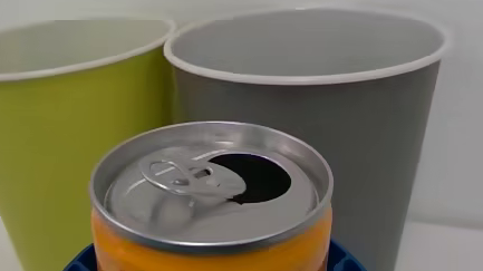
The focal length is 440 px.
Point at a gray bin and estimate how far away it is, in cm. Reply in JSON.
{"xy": [366, 95], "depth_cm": 24.4}
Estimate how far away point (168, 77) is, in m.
0.382
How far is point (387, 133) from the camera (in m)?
0.267
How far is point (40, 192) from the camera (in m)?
0.348
